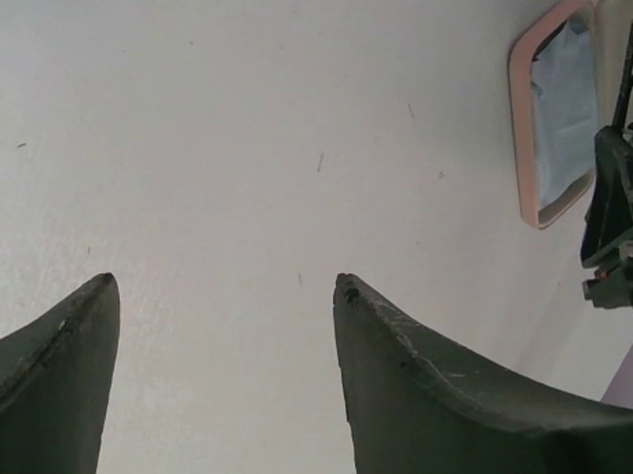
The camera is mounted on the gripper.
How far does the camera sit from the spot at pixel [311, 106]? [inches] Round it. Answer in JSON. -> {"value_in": 12}
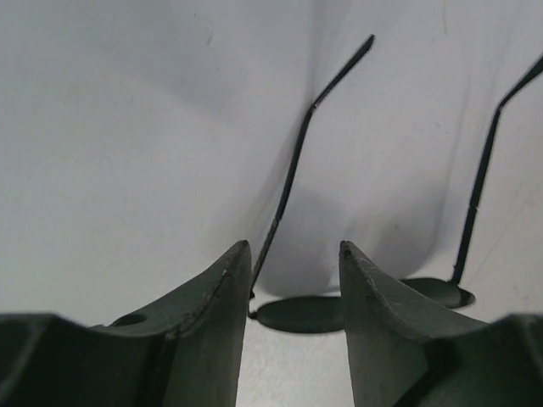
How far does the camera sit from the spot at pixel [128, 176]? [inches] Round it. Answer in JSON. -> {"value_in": 7}
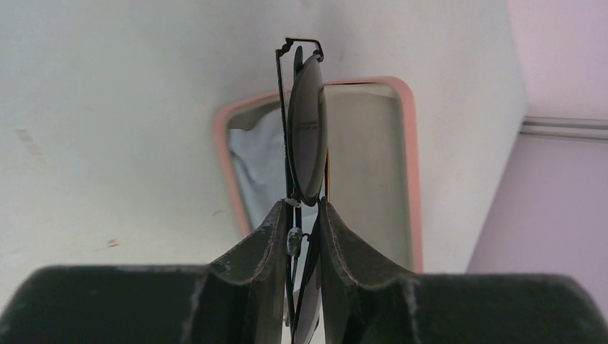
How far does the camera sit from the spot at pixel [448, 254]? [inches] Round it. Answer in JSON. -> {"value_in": 18}
